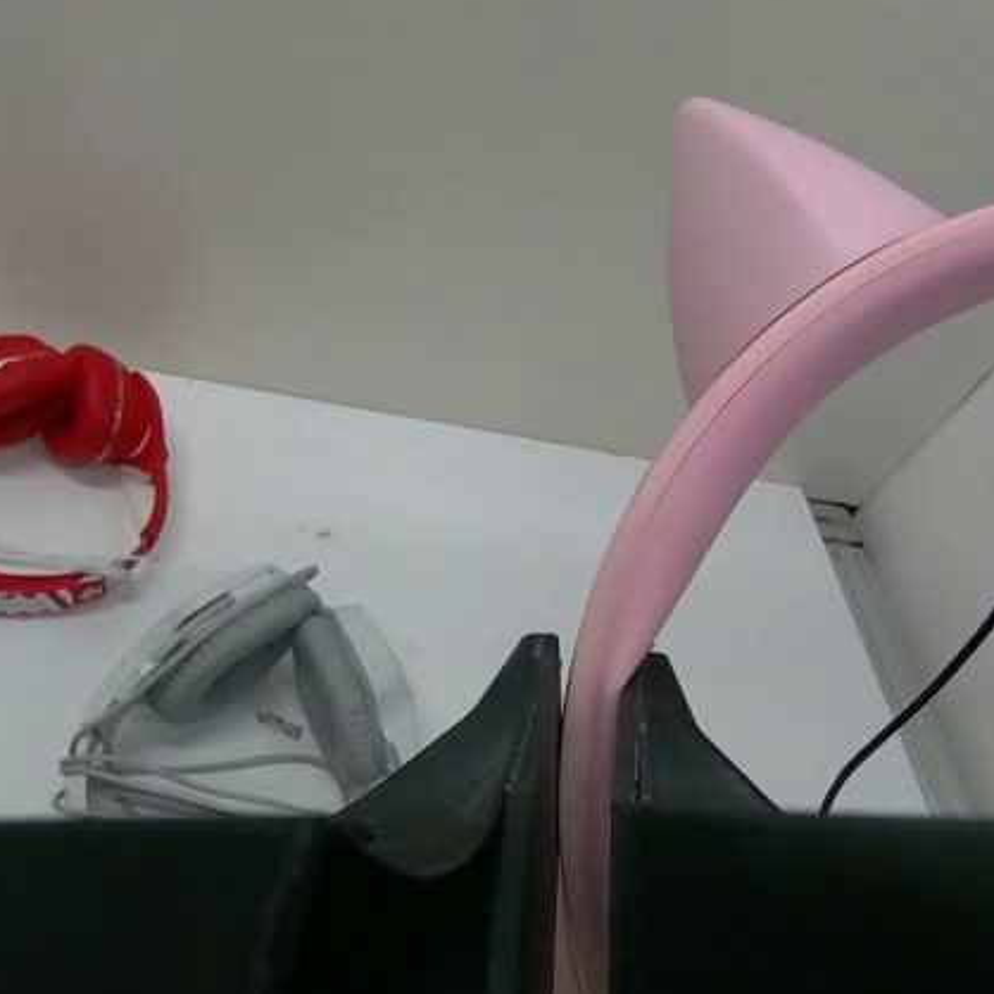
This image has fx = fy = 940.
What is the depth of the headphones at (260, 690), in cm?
51.4
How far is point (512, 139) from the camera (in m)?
0.639
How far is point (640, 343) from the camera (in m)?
0.817
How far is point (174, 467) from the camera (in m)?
0.696
